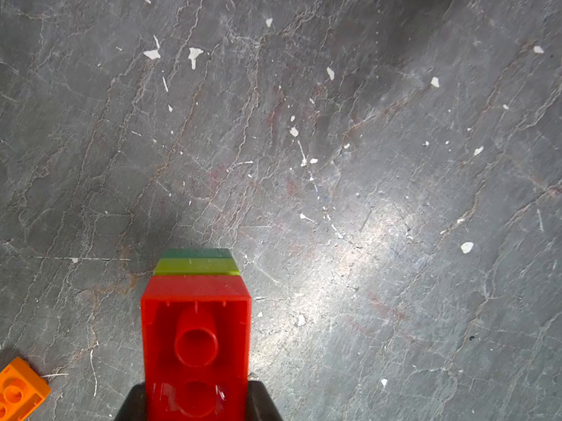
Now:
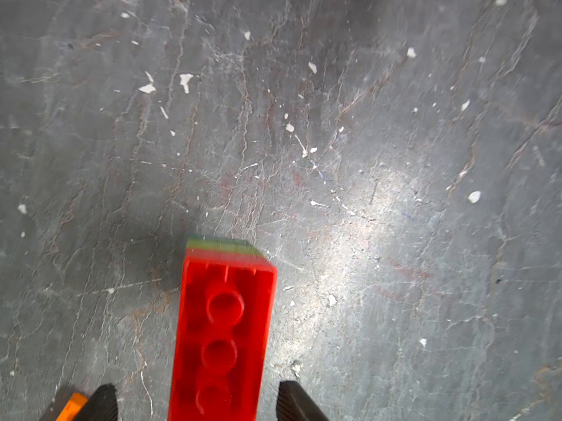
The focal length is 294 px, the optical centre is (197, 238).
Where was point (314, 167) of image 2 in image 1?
[310, 179]
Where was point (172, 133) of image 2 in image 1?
[169, 108]
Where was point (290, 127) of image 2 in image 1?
[294, 131]
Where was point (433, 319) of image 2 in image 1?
[398, 362]
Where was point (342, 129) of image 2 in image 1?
[348, 146]
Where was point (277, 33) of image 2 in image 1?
[301, 27]
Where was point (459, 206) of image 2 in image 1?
[449, 253]
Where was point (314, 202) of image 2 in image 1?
[303, 216]
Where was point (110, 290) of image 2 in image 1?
[74, 259]
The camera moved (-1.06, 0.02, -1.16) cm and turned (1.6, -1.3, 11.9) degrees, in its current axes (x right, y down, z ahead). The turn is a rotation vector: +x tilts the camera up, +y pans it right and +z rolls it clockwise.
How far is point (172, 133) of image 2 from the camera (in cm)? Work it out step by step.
Same point in image 1: (169, 108)
Lens distortion: small, but non-square pixels can throw off triangulation
Estimated depth ≈ 18.8 cm
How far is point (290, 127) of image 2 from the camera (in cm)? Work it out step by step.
Same point in image 1: (294, 131)
Lens distortion: small, but non-square pixels can throw off triangulation
Estimated depth ≈ 18.7 cm
